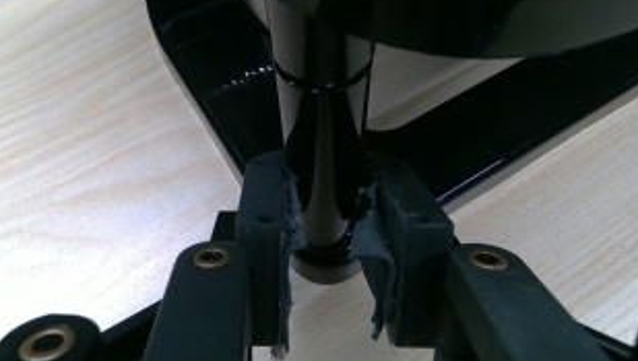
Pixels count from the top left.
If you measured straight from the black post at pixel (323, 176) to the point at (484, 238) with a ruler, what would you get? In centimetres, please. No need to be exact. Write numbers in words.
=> Seven centimetres
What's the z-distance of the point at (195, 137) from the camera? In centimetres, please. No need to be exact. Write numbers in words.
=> Sixteen centimetres
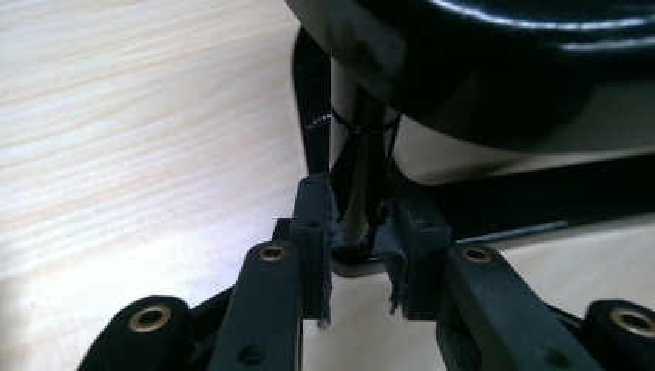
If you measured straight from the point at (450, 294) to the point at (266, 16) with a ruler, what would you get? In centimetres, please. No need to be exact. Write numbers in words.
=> Twenty-three centimetres
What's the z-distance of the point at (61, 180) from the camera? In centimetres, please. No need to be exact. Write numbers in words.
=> Sixteen centimetres
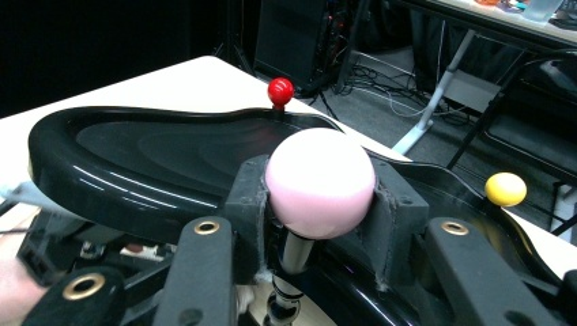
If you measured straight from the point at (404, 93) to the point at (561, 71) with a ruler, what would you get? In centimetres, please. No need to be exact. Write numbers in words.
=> One hundred nineteen centimetres
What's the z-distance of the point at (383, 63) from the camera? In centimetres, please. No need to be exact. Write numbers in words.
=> Two hundred sixteen centimetres
